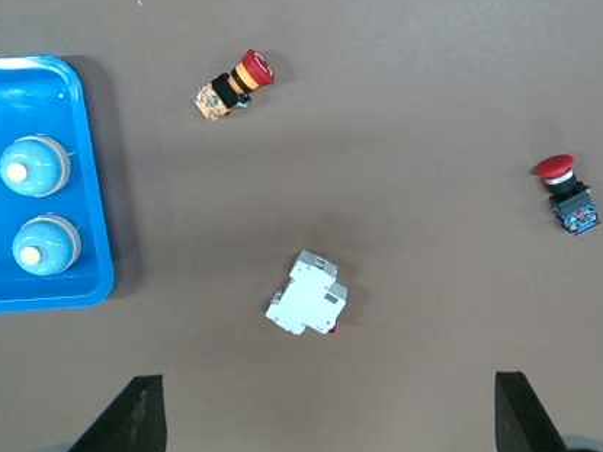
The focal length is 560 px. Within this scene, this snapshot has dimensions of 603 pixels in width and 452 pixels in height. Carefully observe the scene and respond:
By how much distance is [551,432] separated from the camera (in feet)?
0.381

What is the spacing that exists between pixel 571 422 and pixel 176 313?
472 millimetres

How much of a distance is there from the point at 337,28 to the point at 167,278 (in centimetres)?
33.0

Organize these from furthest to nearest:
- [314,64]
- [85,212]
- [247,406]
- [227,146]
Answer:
[247,406] → [85,212] → [227,146] → [314,64]

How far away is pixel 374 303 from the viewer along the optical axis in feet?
2.062

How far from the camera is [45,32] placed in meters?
0.591

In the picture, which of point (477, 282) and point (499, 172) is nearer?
point (499, 172)

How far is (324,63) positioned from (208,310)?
0.303 metres

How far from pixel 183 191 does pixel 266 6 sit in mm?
213

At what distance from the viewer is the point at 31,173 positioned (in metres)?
0.592

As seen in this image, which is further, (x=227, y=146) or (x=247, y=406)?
(x=247, y=406)

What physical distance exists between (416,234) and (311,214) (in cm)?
11.5

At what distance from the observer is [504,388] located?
138 mm

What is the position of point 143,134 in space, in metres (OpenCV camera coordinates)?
(-0.165, -0.097, 0.609)

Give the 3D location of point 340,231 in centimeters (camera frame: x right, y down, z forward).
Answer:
(4.3, 0.6, 61.0)

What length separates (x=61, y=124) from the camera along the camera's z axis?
616 millimetres

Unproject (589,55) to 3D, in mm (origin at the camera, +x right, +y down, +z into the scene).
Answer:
(288, -170, 522)

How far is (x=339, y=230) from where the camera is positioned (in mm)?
610

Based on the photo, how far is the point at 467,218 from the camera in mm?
587

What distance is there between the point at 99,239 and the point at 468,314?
40.3 centimetres

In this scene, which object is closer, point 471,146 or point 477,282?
point 471,146

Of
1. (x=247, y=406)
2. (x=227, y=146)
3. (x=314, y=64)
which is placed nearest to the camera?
(x=314, y=64)

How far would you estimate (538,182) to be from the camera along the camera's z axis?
1.855 ft
